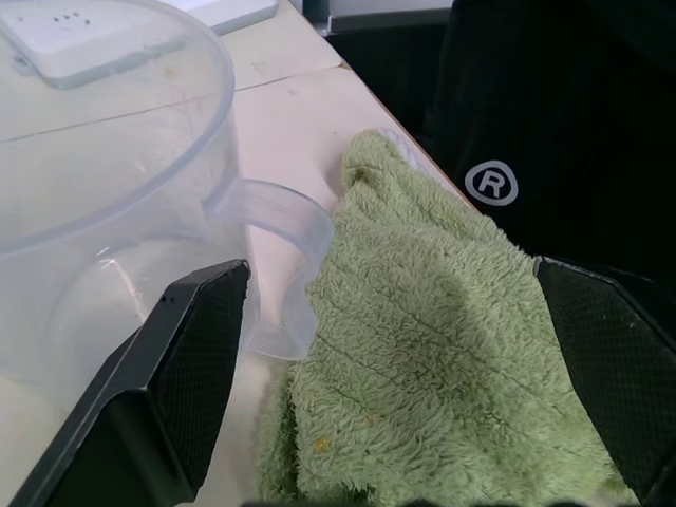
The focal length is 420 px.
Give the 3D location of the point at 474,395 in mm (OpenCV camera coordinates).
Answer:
(38, 39, 111)

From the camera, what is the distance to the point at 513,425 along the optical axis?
0.357 ft

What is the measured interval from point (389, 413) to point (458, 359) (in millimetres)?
24

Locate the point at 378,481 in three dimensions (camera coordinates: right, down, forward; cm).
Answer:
(1.1, 5.6, 10.1)

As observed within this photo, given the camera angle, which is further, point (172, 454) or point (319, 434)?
point (319, 434)

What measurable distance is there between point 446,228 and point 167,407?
134 millimetres

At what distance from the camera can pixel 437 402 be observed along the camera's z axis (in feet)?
0.368

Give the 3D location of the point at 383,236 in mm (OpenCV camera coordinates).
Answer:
(17, -6, 143)

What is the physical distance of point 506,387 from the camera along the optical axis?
111mm

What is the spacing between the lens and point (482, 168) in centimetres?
35.6

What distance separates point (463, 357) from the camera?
0.375 feet

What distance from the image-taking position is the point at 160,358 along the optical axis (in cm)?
6.0

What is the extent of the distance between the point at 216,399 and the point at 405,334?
0.205ft

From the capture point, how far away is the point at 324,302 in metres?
0.132

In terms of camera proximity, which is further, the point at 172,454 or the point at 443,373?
the point at 443,373

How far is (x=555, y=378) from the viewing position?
11.4 centimetres

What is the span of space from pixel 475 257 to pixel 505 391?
4.1cm

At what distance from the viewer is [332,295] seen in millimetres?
133

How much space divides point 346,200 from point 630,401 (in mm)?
116

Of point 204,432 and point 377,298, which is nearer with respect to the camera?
point 204,432

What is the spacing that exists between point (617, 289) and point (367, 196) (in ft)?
0.347
